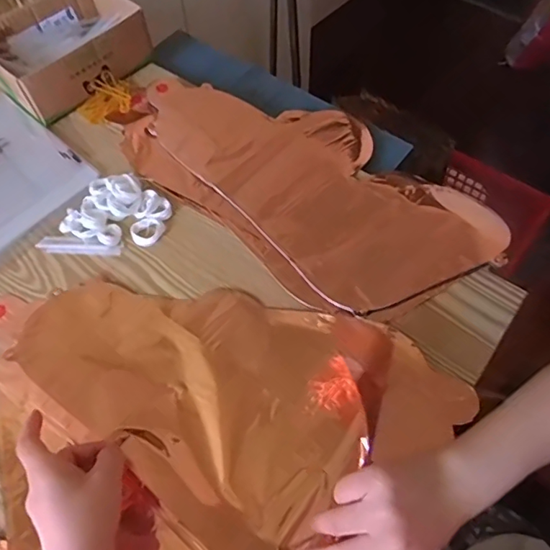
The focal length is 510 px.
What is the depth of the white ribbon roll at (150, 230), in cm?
54.6
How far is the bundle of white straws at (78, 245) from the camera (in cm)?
53.9
